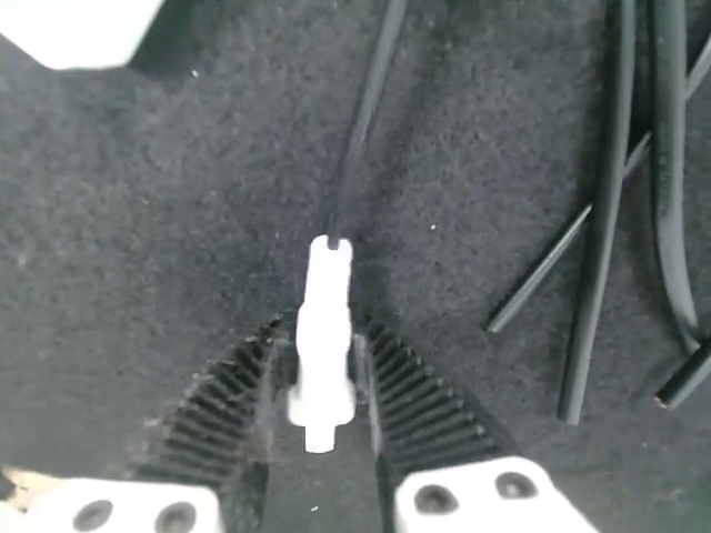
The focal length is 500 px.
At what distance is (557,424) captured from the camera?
13.7 centimetres

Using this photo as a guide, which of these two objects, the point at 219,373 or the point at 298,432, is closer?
the point at 219,373

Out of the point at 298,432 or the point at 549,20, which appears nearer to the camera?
the point at 549,20

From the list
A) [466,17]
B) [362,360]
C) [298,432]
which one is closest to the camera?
[466,17]

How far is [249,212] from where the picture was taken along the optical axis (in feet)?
0.35

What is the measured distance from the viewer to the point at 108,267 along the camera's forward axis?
0.11m

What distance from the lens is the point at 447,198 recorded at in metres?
0.11

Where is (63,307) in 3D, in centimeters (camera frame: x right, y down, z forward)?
(-6.6, 1.1, 11.7)

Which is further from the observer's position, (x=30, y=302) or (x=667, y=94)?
(x=30, y=302)

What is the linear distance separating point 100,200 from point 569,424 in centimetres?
12.9

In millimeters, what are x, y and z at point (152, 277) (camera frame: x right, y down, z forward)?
(-44, 4, 114)

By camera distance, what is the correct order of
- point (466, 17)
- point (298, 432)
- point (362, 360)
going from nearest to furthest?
point (466, 17) < point (362, 360) < point (298, 432)

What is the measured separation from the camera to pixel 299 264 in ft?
0.37

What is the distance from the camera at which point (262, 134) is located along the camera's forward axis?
0.10m

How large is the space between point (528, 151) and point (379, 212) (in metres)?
0.03

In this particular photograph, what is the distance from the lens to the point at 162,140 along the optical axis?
101 millimetres

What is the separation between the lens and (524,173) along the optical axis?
105 millimetres

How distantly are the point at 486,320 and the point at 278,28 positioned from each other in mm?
78

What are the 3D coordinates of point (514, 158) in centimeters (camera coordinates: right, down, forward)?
(3.4, -2.1, 10.4)

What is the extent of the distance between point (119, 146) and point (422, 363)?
7.6 centimetres

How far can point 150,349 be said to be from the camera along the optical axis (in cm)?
12.2

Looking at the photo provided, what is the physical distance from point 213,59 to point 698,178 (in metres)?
0.10
